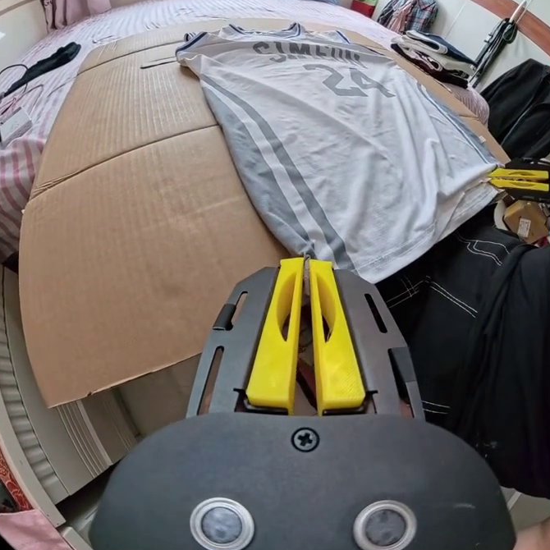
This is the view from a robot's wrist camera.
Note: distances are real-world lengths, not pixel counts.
The direct distance between point (268,108) and point (437,261) works out to 0.30 m.
Ranking point (451,408) and point (268,108) by depth, the farther comes out as point (268,108).
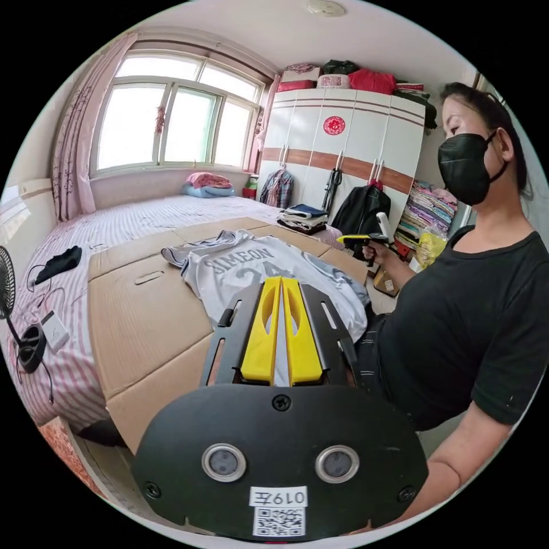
The direct distance between point (221,164) and point (300,372) works out to 3.13 m.
Ranking point (388,158) and point (343,293) by depth, the farther comes out as point (388,158).
